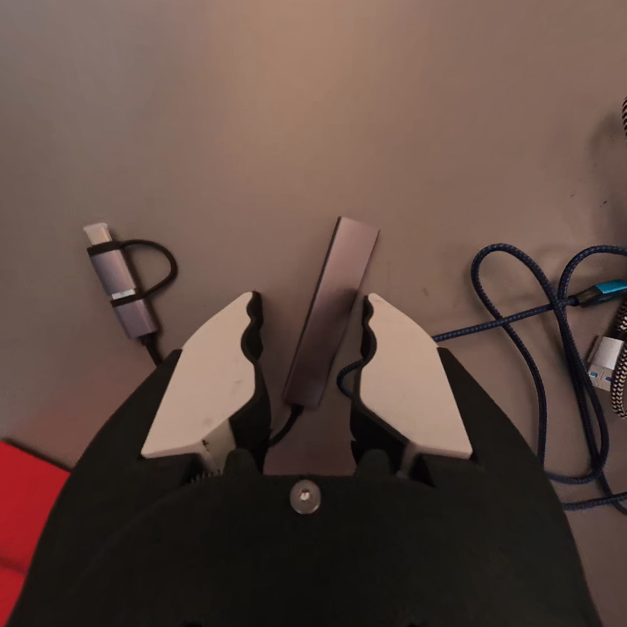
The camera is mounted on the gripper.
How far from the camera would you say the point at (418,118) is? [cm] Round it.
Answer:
13
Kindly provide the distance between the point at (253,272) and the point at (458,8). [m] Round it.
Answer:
0.15
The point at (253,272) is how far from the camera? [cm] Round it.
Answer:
14
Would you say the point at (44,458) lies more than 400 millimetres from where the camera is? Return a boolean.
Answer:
False
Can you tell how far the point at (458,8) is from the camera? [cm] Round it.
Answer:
12
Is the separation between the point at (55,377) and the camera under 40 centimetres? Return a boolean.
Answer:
True
